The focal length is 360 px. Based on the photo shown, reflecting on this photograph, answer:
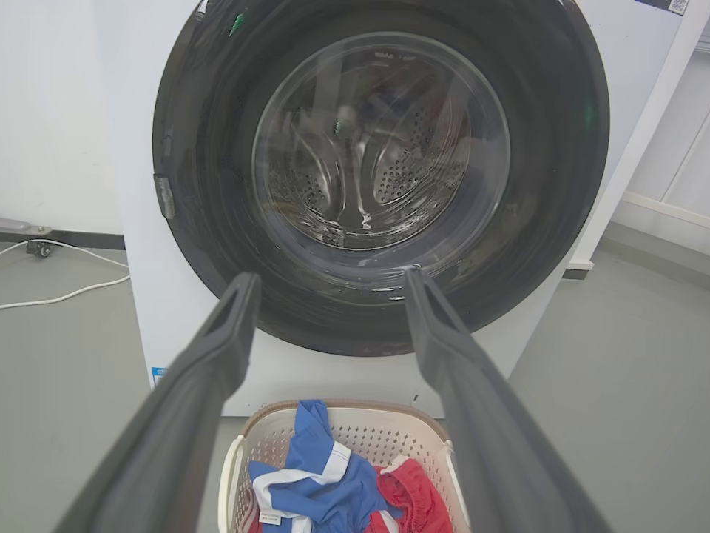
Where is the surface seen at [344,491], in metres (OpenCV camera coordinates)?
(-0.014, 0.293, 0.475)

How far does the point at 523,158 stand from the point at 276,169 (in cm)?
29.1

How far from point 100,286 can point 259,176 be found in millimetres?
768

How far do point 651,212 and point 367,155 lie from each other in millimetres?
1825

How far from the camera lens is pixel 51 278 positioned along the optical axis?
93.6 cm

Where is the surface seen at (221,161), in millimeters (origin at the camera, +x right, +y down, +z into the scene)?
(-147, -116, 393)

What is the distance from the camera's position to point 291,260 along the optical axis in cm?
48.5

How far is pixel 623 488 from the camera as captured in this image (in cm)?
66.4

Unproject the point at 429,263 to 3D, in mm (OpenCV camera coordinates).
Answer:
(104, -4, 515)

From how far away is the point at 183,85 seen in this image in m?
0.33

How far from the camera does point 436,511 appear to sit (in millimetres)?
486

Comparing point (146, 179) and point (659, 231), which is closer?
point (146, 179)

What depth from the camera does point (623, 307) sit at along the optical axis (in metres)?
1.22

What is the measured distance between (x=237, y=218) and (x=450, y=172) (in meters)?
0.28

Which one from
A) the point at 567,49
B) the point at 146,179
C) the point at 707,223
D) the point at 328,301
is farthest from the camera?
the point at 707,223

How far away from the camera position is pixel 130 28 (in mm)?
331

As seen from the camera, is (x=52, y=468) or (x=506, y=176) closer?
(x=506, y=176)

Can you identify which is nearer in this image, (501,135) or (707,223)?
(501,135)

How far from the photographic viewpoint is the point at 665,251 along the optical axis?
1605 mm

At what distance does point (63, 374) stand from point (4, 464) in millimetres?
187

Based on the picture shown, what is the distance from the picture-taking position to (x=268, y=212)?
46.1 cm

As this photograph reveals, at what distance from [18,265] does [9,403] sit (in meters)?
0.52

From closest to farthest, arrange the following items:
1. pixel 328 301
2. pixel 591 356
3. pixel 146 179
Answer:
1. pixel 146 179
2. pixel 328 301
3. pixel 591 356
